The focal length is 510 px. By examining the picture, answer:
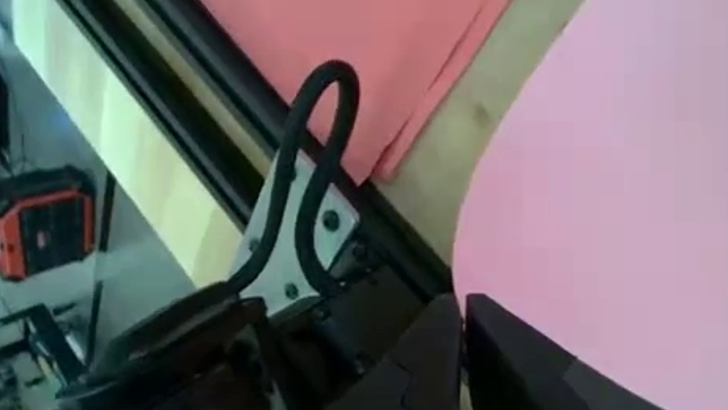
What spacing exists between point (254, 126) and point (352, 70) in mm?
73

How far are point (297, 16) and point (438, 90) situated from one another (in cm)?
8.1

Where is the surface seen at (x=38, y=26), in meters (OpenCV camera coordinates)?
(-0.246, -0.135, 0.413)

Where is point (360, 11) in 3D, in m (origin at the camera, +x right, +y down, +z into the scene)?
(-0.001, -0.077, 0.209)

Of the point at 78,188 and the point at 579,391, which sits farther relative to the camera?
the point at 78,188

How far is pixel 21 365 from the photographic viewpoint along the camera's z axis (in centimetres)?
309.4

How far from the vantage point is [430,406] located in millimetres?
60

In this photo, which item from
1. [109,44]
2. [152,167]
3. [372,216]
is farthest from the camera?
[152,167]

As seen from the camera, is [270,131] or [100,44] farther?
[100,44]

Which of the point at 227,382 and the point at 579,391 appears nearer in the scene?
the point at 579,391

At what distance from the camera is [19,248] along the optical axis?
7.698 ft

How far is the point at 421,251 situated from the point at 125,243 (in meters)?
2.44

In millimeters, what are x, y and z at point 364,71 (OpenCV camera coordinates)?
(1, -55, 217)

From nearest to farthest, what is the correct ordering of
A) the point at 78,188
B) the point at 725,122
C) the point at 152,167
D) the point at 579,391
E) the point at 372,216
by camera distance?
the point at 579,391 → the point at 725,122 → the point at 372,216 → the point at 152,167 → the point at 78,188

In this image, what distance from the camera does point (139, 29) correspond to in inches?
12.31

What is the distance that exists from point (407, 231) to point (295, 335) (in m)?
0.07

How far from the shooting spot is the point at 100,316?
9.589ft

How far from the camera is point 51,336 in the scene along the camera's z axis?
317.3cm

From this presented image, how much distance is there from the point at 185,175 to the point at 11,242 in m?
2.41

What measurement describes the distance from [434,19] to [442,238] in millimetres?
86

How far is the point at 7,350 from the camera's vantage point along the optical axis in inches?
120.35

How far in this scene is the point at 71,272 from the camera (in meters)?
3.00

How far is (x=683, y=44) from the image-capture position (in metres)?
0.14
